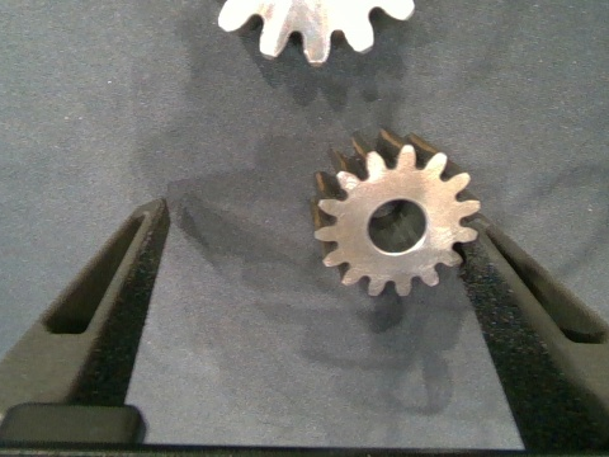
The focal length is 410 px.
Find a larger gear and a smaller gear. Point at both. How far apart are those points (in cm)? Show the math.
Larger gear: pixel (312, 18), depth: about 8.4 cm
Smaller gear: pixel (366, 239), depth: about 10.4 cm
Difference in the image plane: about 4.8 cm
Depth difference = 10.4 - 8.4 = 2.0 cm
Straight-line distance = sqrt(difference in the image plane^2 + depth difference^2) = sqrt(4.8^2 + 2.0^2) = 5.2 cm
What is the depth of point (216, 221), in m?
0.133
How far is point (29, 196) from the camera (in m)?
0.131
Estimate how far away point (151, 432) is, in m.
0.172
